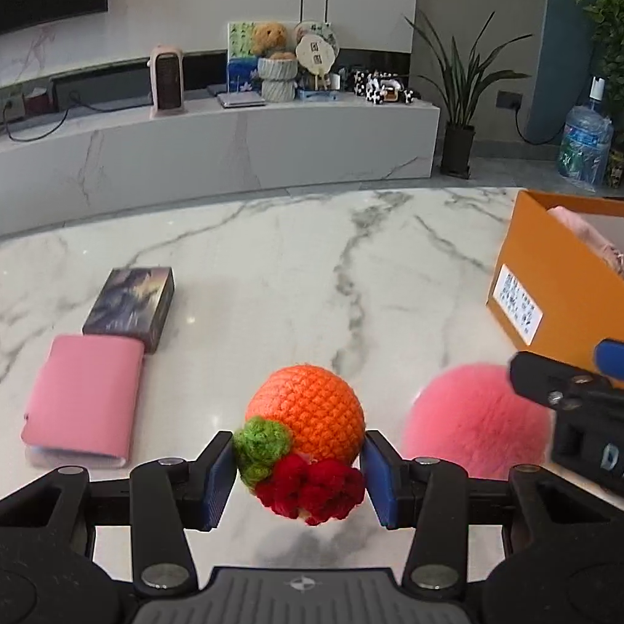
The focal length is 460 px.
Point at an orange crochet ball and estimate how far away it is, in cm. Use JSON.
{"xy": [311, 400], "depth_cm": 14.0}
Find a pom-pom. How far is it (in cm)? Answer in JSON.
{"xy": [263, 442], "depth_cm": 13.3}
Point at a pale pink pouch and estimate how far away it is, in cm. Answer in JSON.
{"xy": [85, 392], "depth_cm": 27.9}
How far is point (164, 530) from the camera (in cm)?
7.5
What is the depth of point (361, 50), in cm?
159.0
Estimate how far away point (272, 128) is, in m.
1.454
